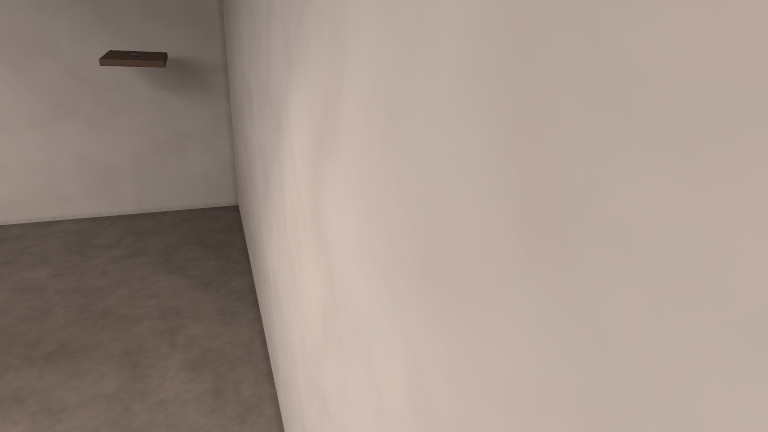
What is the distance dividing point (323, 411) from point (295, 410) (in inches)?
21.88

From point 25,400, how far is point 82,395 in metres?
0.23

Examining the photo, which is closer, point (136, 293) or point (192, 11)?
point (136, 293)

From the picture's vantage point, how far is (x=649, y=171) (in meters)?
0.19

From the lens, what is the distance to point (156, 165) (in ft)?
11.15

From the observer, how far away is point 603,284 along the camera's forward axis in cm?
21.8

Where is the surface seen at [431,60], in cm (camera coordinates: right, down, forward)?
(4.1, -13.3, 35.8)

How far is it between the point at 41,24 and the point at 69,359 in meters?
2.17

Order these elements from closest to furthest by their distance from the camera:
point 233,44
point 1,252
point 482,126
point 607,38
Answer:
1. point 607,38
2. point 482,126
3. point 233,44
4. point 1,252

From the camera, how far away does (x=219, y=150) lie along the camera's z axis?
11.577 ft

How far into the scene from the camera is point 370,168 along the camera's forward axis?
523 millimetres

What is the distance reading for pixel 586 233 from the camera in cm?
22.5

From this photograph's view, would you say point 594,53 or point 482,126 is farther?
point 482,126

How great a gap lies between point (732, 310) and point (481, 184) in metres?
0.17

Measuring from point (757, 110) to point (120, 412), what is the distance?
7.871 feet

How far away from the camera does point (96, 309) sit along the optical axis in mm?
2478

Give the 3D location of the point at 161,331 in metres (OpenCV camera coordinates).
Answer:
(-1.259, 0.653, 2.369)

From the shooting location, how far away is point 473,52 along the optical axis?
0.30 m

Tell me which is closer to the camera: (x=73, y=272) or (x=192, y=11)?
(x=73, y=272)

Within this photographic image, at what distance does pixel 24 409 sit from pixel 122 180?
1.93 meters

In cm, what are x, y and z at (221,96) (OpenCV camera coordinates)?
(-129.7, -95.4, 334.3)

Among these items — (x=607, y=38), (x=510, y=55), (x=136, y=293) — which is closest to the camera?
(x=607, y=38)

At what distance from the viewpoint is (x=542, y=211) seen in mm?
254
